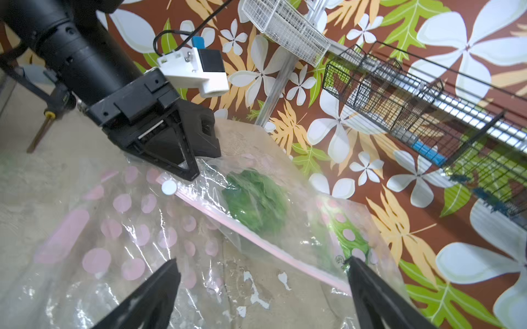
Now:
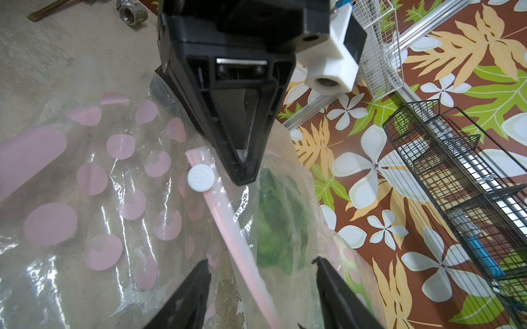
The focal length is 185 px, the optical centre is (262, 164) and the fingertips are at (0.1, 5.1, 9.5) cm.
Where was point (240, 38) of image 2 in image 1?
[142, 121]
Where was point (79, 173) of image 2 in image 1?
[102, 228]
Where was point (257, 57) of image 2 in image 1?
[156, 122]
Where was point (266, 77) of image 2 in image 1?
[168, 125]
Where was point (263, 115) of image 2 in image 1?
[181, 140]
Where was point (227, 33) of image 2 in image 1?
[135, 124]
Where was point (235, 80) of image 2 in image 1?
[155, 135]
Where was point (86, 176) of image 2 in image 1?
[107, 228]
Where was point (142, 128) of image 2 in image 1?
[132, 185]
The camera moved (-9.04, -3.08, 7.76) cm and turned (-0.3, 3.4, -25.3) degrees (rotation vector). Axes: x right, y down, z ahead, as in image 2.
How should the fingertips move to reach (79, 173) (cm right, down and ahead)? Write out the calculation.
Same point in image 1: (102, 228)
Lens distortion: small, but non-square pixels can throw off triangulation
Estimated depth ≈ 17.4 cm
Right of the camera = (x - centre x) × depth / focal length = (79 - 262) × 17.4 / 185 = -17.2 cm
Down from the camera = (y - centre y) × depth / focal length = (173 - 164) × 17.4 / 185 = 0.8 cm
Offset = (right, down, depth) - fingertips = (-17.2, 0.8, 17.4) - (0.1, 5.1, 9.5) = (-17.3, -4.3, 7.9) cm
Between the fingers? no
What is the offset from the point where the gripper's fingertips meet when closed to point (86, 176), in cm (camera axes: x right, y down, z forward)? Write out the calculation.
Same point in image 1: (107, 228)
Lens distortion: small, but non-square pixels can throw off triangulation
Estimated depth ≈ 17.8 cm
Right of the camera = (x - centre x) × depth / focal length = (86 - 262) × 17.8 / 185 = -16.9 cm
Down from the camera = (y - centre y) × depth / focal length = (176 - 164) × 17.8 / 185 = 1.2 cm
Offset = (right, down, depth) - fingertips = (-16.9, 1.2, 17.8) - (0.1, 5.1, 9.5) = (-17.0, -3.9, 8.3) cm
Between the fingers? no
